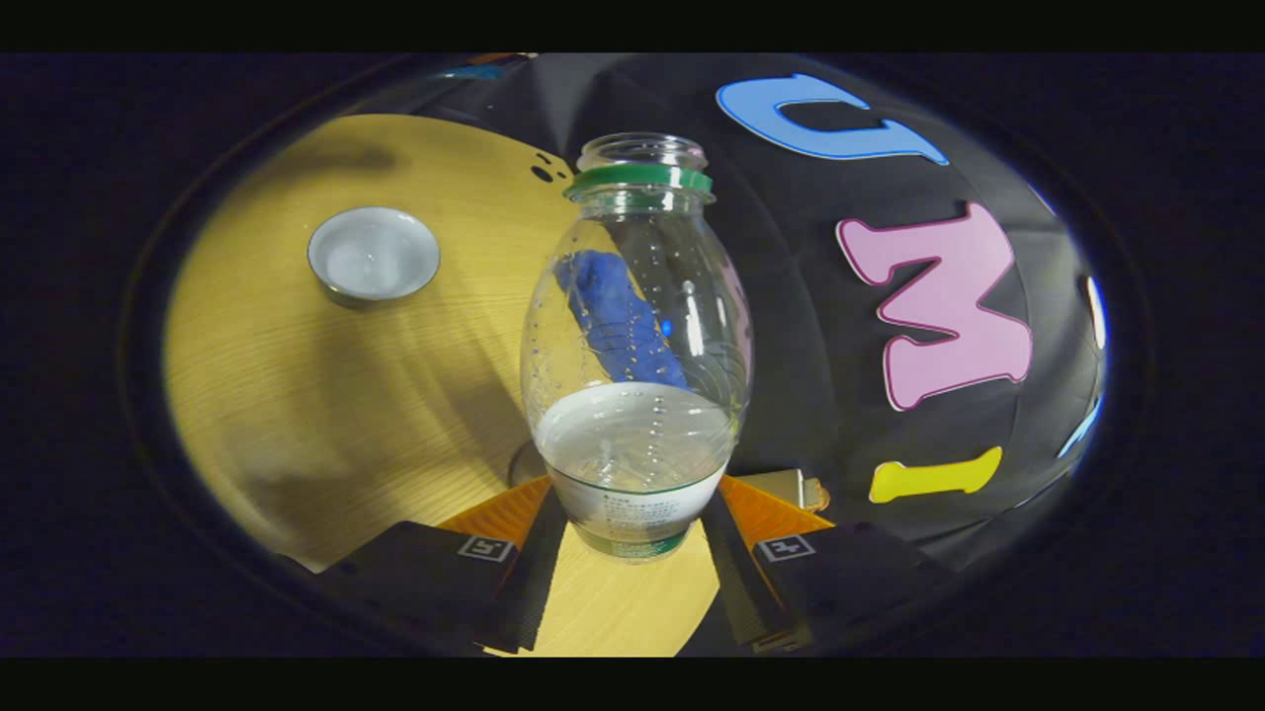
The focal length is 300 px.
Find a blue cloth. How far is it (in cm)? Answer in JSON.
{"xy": [613, 314], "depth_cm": 6.9}
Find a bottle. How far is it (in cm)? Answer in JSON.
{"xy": [634, 373], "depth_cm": 7.2}
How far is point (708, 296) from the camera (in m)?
0.071
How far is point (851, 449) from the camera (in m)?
0.422
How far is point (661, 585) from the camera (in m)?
0.282
